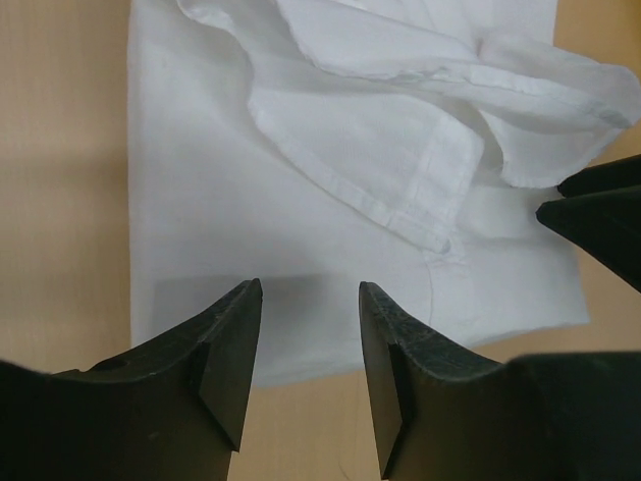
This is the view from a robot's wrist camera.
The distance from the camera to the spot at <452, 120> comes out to 18.2 cm.
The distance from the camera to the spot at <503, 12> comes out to 23.6 cm.
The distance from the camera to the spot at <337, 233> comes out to 18.1 cm.
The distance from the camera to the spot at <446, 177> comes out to 18.7 cm.
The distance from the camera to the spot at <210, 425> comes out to 8.8 cm.
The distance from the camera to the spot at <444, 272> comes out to 20.5 cm.
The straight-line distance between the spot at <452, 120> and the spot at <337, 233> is 7.5 cm.
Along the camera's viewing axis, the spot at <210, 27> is 15.0 cm out.
